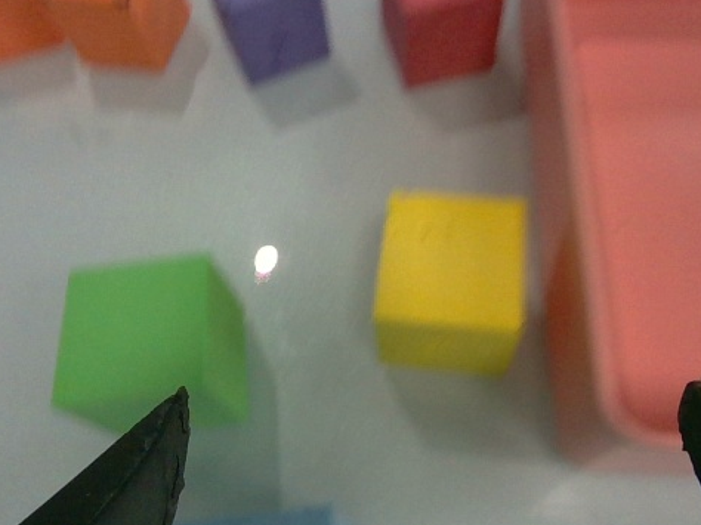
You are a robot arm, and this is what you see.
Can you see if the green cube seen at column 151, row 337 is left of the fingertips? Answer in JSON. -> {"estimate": true}
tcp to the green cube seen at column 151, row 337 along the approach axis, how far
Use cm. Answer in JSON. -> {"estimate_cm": 11.7}
